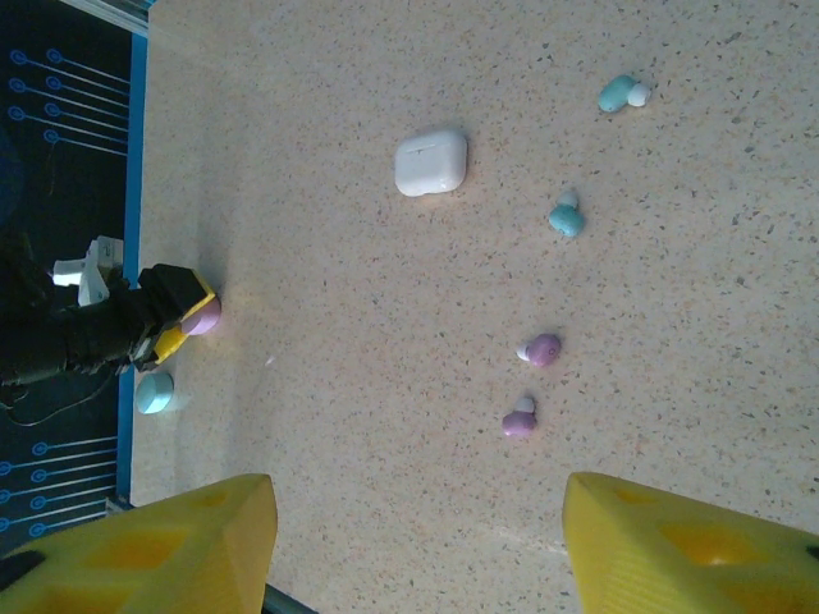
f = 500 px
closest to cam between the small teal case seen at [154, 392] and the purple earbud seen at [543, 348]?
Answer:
The purple earbud
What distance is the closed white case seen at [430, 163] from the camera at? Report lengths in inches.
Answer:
Approximately 14.0 in
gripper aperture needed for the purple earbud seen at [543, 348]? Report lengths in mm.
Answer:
Approximately 26 mm
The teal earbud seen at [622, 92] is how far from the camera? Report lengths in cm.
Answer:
Approximately 28.3 cm
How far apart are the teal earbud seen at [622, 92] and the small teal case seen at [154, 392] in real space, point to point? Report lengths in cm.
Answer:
Approximately 58.8 cm
